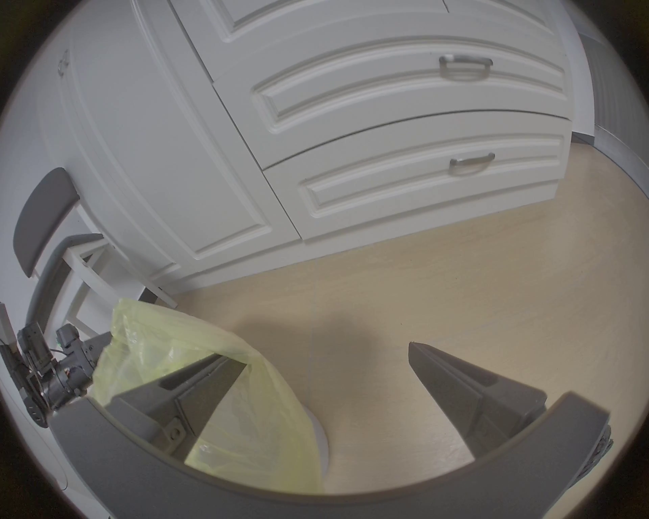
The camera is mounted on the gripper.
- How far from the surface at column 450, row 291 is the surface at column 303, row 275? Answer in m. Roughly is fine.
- Approx. 0.34 m
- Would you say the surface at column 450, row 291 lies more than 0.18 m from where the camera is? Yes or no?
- Yes
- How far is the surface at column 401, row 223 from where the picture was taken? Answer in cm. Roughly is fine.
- Approx. 39 cm
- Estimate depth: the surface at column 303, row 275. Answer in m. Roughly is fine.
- Approx. 0.45 m
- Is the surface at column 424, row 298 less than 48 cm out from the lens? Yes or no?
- Yes
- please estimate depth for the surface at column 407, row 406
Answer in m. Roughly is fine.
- Approx. 0.19 m
